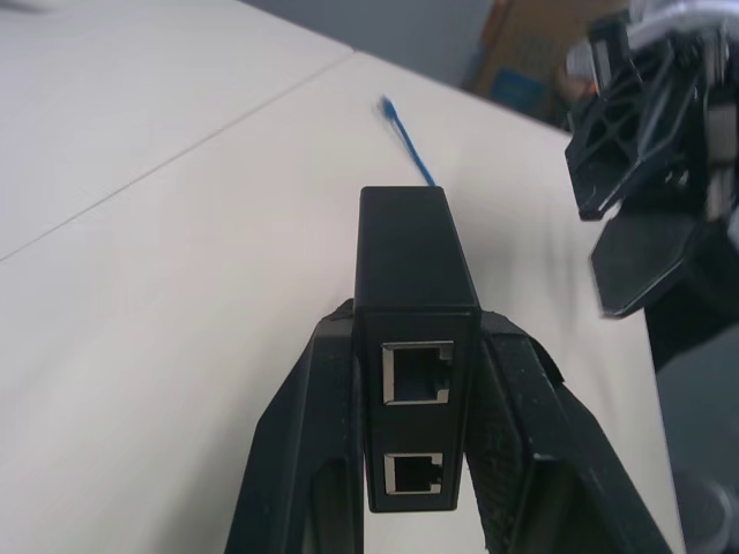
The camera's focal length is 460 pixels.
The range from the camera to the spot at pixel x=371, y=284 is 80 millimeters.
The range from the camera to the spot at pixel x=667, y=75 is 125 millimeters.
The range from the camera to the spot at pixel x=368, y=137 is 431 millimeters.
